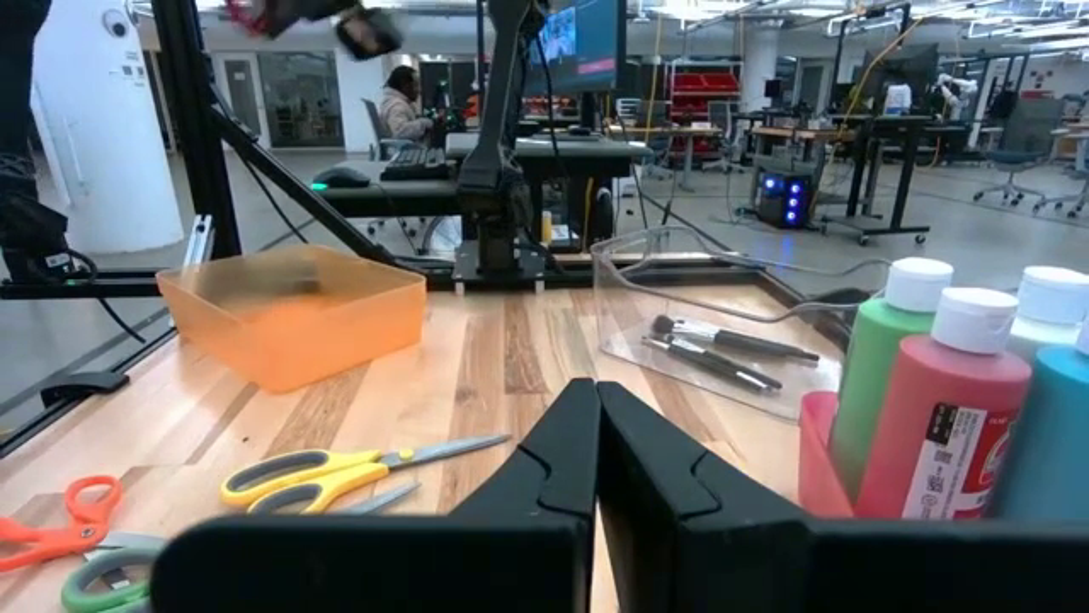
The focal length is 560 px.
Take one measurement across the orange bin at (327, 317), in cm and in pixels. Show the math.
Physical size ≈ 25.5 cm
Edge pixels: (188, 338), (425, 291)
Size in the image = √((425 - 188)² + (338 - 291)²) = 242 px
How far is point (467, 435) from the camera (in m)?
0.428
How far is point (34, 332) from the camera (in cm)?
260.1
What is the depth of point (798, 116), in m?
4.389
